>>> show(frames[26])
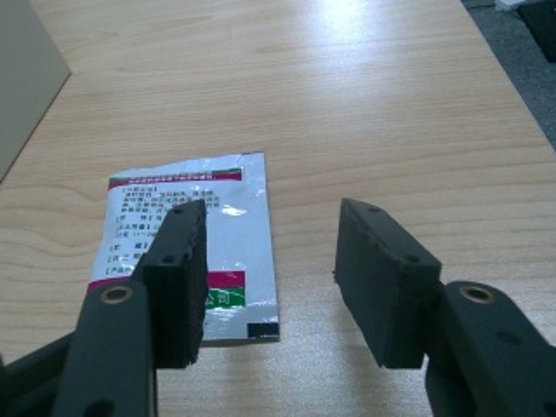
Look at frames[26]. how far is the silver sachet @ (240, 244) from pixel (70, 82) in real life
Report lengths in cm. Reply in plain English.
Roughly 18.4 cm in a straight line.

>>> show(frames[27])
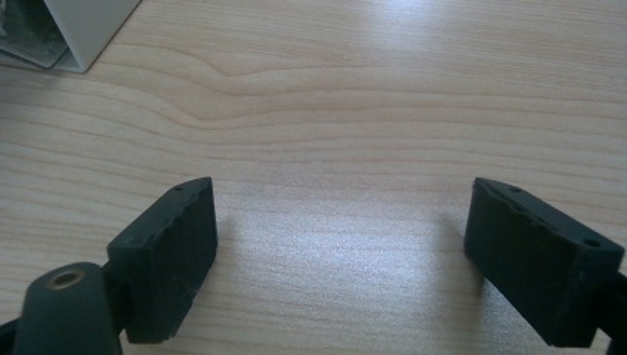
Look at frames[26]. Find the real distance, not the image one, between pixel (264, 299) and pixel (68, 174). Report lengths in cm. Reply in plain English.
Looks like 12.5 cm.

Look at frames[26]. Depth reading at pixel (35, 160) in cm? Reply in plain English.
Close to 19.2 cm.

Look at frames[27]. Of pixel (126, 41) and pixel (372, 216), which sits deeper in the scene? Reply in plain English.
That's pixel (126, 41).

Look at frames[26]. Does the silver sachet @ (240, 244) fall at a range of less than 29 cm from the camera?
yes

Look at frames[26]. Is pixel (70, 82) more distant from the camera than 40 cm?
no

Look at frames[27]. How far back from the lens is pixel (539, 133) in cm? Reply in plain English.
Estimated at 12.6 cm.

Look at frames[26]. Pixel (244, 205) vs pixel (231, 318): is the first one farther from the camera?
yes

